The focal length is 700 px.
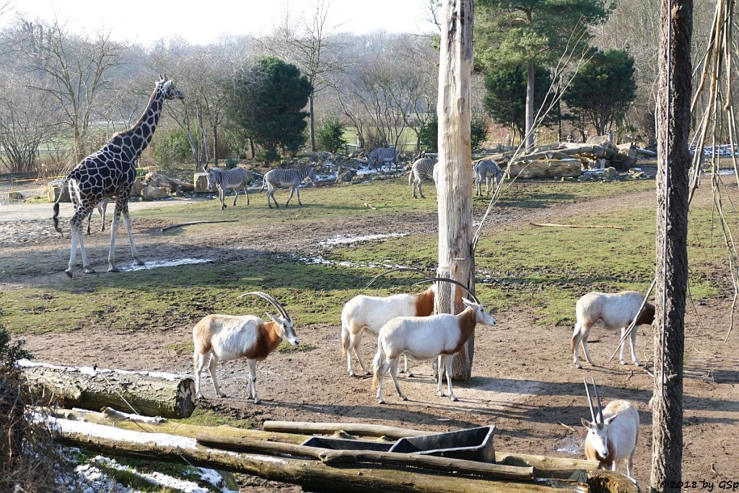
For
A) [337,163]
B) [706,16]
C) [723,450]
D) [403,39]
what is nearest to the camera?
[723,450]

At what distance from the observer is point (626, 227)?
16.0m

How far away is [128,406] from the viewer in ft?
17.1

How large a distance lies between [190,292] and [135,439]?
282 inches

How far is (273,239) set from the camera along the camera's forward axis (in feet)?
53.8

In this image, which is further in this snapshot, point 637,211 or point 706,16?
point 637,211

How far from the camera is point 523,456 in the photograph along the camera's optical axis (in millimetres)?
4410

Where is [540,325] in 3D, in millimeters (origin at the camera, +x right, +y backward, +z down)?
(2307, -9422, 1069)

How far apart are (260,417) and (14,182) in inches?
1165

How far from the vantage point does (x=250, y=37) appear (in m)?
50.1

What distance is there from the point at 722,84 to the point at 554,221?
14.8 metres

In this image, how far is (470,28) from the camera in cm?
729

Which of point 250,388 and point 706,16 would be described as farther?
point 706,16

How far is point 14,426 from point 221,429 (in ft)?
4.33

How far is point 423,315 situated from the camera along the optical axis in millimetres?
7887

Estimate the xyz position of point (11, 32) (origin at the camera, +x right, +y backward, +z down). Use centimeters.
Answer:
(-2304, -4509, -1376)

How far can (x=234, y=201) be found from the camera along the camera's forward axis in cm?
2266

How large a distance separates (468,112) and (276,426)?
400 centimetres

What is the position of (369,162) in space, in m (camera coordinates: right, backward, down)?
(0.02, -31.34, -3.78)

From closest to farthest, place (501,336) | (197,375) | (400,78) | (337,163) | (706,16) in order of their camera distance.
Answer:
(197,375) < (501,336) < (706,16) < (337,163) < (400,78)

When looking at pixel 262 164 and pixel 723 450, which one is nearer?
pixel 723 450

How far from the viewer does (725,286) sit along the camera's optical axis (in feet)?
35.3

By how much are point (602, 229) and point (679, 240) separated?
12.8 meters
